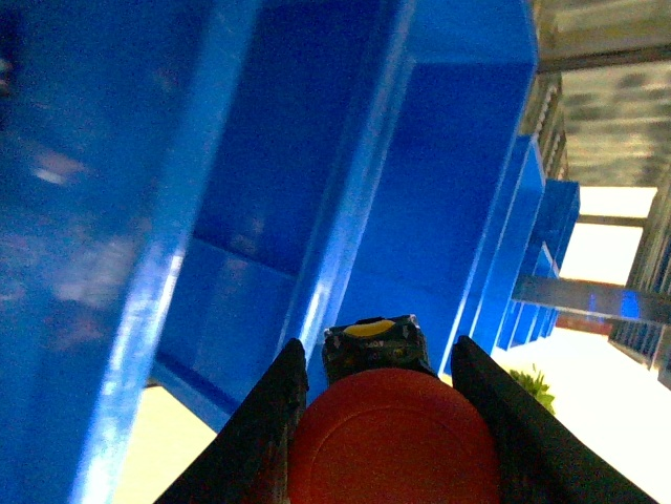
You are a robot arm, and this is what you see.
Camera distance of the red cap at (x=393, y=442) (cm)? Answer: Approximately 7.1 centimetres.
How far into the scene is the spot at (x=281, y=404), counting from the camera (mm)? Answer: The spot at (x=281, y=404) sits about 74 millimetres away.
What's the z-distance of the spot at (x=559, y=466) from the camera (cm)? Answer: Depth: 6.0 centimetres.
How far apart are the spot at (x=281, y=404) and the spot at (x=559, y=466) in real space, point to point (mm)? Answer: Approximately 45 millimetres.
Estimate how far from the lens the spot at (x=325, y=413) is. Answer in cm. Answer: 7.4 centimetres.
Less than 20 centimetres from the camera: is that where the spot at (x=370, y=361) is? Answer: yes
